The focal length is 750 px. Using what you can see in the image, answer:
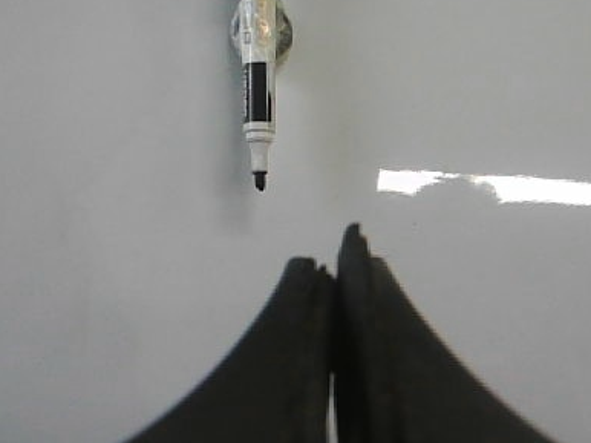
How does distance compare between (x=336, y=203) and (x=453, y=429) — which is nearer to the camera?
(x=453, y=429)

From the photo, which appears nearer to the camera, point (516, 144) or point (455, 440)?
point (455, 440)

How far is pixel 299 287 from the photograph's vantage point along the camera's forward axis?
11.7cm

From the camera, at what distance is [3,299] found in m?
0.379

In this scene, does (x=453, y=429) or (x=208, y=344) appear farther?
(x=208, y=344)

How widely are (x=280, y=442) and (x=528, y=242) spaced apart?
12.44 inches

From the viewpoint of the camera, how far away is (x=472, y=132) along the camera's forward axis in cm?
37.0

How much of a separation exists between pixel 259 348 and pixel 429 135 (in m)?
0.291

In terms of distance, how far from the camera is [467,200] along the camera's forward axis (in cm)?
36.9

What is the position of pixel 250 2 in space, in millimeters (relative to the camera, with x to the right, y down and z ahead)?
(-22, -103, 349)

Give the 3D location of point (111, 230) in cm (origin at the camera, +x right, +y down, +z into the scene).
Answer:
(-9.0, 0.4, 37.7)

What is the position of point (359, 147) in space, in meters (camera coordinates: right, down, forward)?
(0.032, -0.037, 0.373)

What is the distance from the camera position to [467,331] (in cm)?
36.5

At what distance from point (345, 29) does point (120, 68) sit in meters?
0.115

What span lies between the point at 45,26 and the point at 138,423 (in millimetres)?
200

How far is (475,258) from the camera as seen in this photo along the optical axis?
367 mm

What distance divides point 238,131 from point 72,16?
0.104 m

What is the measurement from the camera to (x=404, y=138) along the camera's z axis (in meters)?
0.372

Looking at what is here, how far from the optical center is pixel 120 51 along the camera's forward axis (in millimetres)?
379

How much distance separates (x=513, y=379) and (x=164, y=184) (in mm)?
193

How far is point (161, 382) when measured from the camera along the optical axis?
37.4cm
